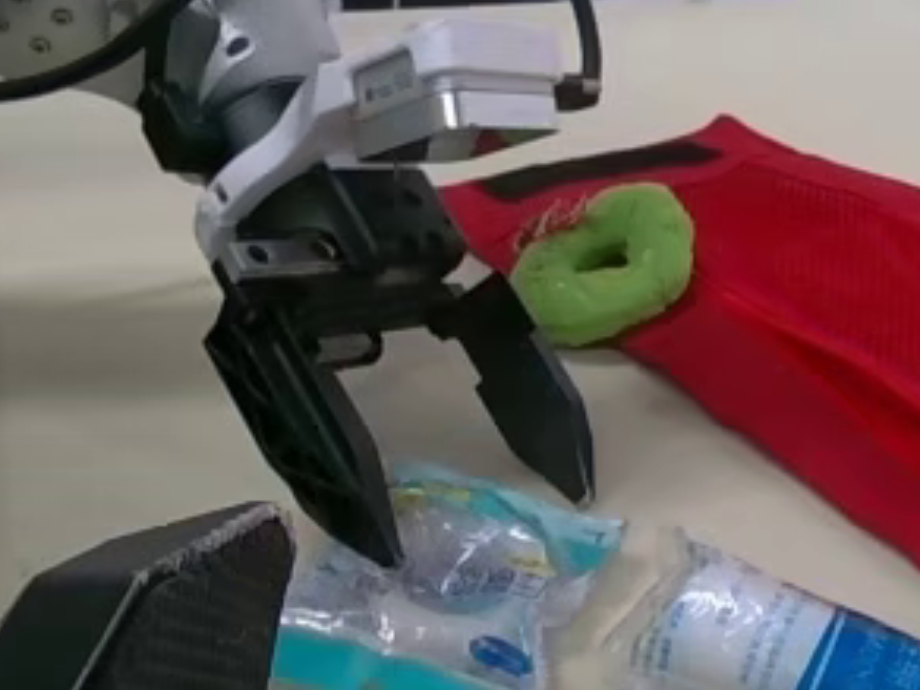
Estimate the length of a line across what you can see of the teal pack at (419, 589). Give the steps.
Real span ≈ 6.4 cm
Edge pixels: (322, 547), (543, 642)
Span in the image = sqrt((543 - 322)^2 + (642 - 547)^2) = 241 px
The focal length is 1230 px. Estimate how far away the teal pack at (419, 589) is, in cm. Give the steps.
Depth = focal length * real span / span in the image = 1230 * 6.4 / 241 = 32.7 cm
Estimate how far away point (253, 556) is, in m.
0.095
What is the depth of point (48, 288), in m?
0.429
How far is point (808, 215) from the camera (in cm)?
48.6
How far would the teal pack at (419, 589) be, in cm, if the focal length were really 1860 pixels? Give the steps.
Depth = focal length * real span / span in the image = 1860 * 6.4 / 241 = 49.4 cm
